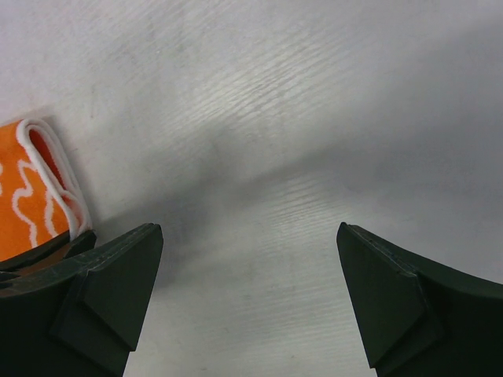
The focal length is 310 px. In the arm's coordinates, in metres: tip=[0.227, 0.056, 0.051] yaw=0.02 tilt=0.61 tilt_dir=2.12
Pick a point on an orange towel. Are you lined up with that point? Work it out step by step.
Orange towel: pixel (42, 204)
Going straight down, the gripper lands at: (273, 189)
Gap right in the picture ≈ -0.187 m
Gap up in the picture ≈ -0.029 m
Picture right, in the arm's axes = (cos(yaw), sin(yaw)) = (cos(0.02), sin(0.02)) = (1.000, 0.020)
Picture up, in the arm's axes = (-sin(yaw), cos(yaw)) = (-0.020, 1.000)
Move = gap right × picture right + gap up × picture up = -0.187 × (1.000, 0.020) + (-0.029) × (-0.020, 1.000) = (-0.186, -0.033) m
New position = tip + move = (0.227, 0.056) + (-0.186, -0.033) = (0.041, 0.023) m
Length of the move = √((-0.186)² + (-0.033)²) = 0.189 m
Lined up (within 0.02 m)? 0.189 ≥ 0.02, so no
